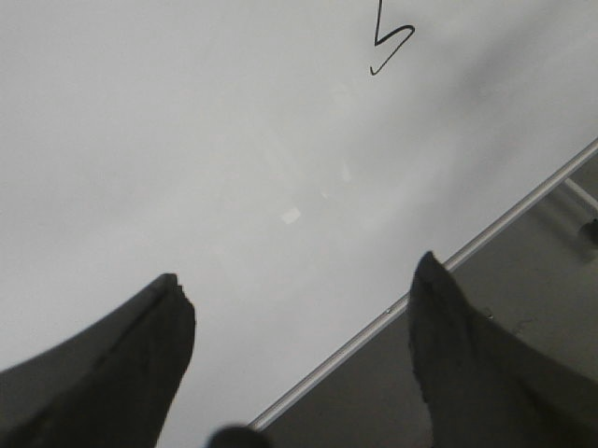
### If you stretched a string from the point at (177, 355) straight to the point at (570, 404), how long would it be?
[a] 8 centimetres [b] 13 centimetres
[a] 8 centimetres

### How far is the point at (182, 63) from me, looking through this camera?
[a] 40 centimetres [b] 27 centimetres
[b] 27 centimetres

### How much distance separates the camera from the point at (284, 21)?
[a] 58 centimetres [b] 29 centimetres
[b] 29 centimetres

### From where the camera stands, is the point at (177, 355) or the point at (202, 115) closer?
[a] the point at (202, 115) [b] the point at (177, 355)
[b] the point at (177, 355)

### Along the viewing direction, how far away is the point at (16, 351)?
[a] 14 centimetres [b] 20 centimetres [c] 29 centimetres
[c] 29 centimetres

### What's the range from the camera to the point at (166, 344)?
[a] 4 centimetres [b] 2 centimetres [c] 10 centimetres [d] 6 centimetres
[c] 10 centimetres

